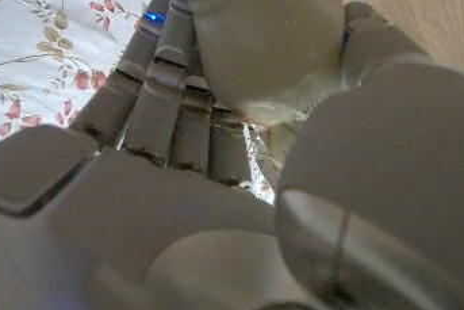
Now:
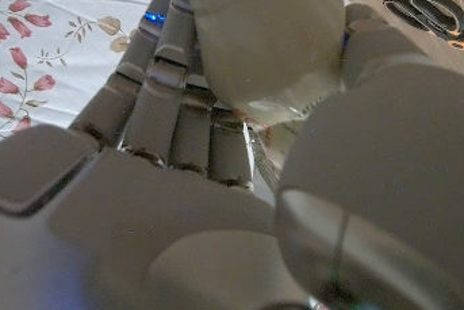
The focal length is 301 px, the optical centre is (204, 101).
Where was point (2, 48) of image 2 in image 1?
out of view
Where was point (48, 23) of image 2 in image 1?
out of view
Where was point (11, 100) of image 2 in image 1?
out of view
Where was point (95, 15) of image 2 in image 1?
out of view
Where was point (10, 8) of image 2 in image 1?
out of view
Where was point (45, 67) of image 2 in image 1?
out of view
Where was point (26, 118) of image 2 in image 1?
out of view
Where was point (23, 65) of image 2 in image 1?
out of view
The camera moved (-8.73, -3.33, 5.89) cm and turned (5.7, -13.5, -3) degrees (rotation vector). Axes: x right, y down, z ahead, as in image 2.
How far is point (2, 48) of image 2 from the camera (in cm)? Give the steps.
In image 1: out of view, so can't triangulate
Estimated depth ≈ 32.7 cm
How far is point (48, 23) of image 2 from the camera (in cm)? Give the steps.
In image 1: out of view, so can't triangulate
Estimated depth ≈ 33.6 cm
